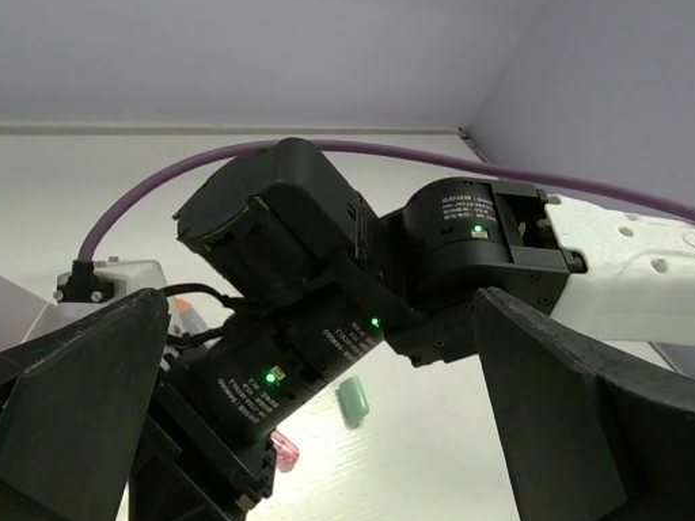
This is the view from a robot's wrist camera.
Prompt: How far are the pincers' tips from the green eraser seen at 352,395?
Response: around 410 millimeters

